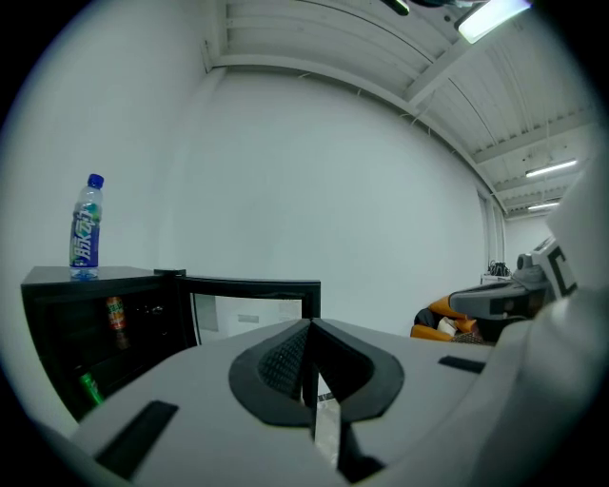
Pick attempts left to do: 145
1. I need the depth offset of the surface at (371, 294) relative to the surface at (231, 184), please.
Around 0.155 metres.
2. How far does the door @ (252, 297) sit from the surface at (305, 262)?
Around 0.480 metres.
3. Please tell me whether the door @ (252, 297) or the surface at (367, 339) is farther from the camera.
The door @ (252, 297).
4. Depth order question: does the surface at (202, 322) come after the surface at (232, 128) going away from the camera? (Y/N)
N.
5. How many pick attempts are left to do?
There are 145 pick attempts left to do.
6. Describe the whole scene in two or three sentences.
The room has plain white walls and a white ceiling with beams and bright strip lights. On the left, a small black fridge is open with a few drinks inside and a blue-capped bottle on top. On the right, part of a white and grey machine is in view, with an orange seat behind it.
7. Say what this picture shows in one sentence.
A wide-angle view over a robot gripper shows a small black fridge standing open against a white wall, with a bottle on top of it.
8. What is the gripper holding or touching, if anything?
Nothing that can be seen
